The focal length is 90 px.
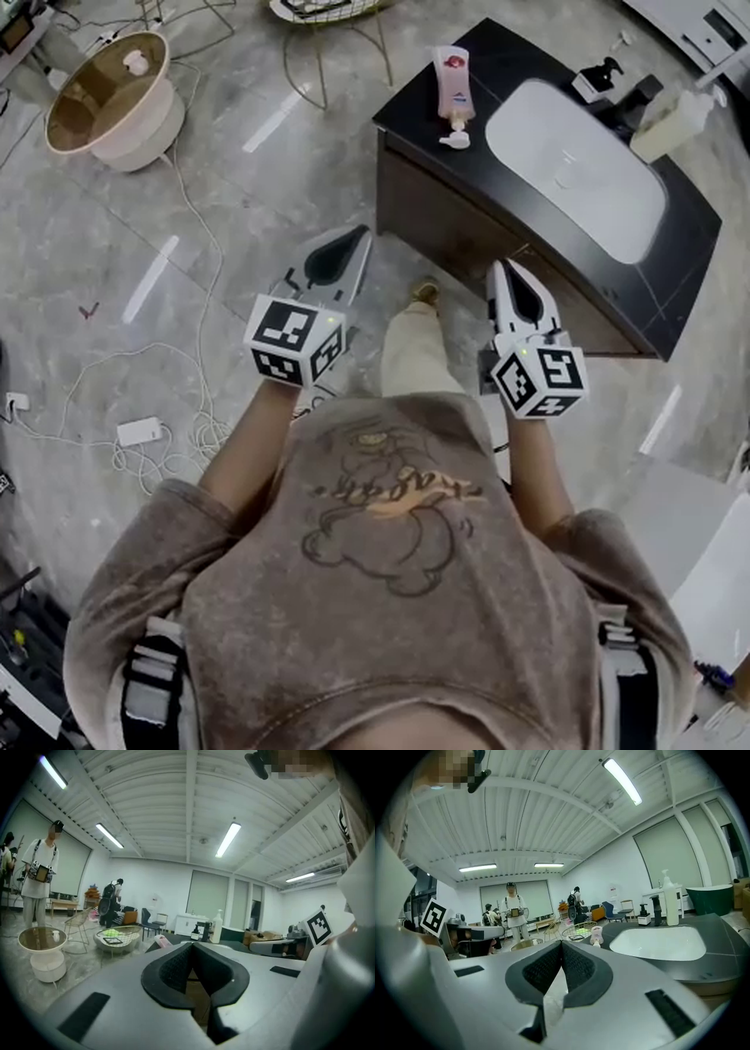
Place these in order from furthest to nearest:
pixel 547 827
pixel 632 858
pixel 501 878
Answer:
pixel 501 878 → pixel 632 858 → pixel 547 827

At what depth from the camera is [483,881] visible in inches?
130.19

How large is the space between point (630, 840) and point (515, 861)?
4077mm

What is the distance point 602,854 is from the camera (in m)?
3.109

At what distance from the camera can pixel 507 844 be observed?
6.700ft

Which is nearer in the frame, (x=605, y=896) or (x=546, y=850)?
(x=546, y=850)

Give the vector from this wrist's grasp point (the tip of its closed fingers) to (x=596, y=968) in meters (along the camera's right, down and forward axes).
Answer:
(0.033, 0.003, -0.051)

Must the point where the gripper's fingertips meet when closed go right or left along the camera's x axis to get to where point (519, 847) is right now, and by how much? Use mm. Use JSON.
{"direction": "left", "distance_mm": 1309}

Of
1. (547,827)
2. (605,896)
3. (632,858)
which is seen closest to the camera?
(547,827)

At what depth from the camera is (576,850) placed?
3321 millimetres

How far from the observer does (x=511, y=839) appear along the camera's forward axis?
75.44 inches

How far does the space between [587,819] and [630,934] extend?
2604 millimetres

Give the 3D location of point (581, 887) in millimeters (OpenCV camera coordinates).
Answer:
(940, -491, 4263)

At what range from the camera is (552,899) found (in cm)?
491.7

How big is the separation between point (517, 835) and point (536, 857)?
1.027 m

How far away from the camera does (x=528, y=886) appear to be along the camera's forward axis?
443.7 cm

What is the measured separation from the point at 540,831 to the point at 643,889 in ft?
11.068

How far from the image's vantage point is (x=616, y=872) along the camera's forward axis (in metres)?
2.786

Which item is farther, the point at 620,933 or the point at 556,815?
the point at 556,815

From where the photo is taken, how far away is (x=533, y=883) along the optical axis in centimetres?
456.5

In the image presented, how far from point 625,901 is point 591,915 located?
4.033 ft

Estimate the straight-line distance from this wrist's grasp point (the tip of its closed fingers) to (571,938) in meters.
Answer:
1.302

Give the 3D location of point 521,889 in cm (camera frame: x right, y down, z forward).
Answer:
(-209.2, -38.8, 424.9)

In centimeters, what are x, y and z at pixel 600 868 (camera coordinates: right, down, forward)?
(153.3, -114.5, 327.1)

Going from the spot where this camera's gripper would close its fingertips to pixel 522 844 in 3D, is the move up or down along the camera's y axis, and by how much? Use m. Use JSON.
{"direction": "up", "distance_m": 1.612}

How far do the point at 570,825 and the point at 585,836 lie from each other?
79.1 cm

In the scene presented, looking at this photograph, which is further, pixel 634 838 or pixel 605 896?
pixel 605 896
